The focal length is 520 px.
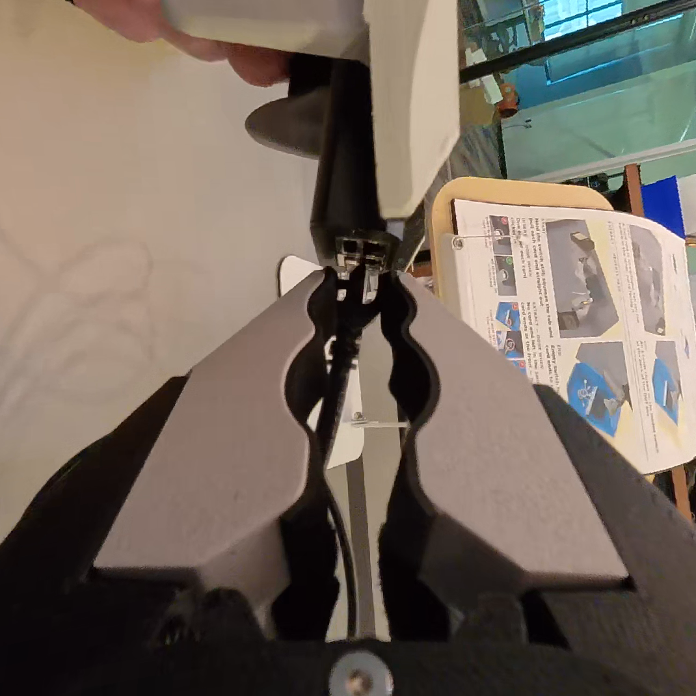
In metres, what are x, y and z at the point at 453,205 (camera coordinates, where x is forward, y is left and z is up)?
(0.500, -0.103, 0.138)

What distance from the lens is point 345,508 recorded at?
0.605 m

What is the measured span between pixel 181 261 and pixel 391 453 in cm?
44.7

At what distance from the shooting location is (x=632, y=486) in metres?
0.075

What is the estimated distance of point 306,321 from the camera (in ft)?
0.360

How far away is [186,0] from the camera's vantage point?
10.3 centimetres

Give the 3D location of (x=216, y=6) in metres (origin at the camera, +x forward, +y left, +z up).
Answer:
(0.102, 0.026, 0.068)

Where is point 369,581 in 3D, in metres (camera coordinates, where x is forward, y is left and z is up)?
(0.639, -0.027, -0.278)

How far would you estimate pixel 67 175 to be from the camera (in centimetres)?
32.3

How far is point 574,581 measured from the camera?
6.4 centimetres

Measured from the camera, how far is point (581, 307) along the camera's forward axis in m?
0.540

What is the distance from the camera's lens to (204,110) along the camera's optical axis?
450 mm

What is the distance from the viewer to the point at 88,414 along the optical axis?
0.321 metres
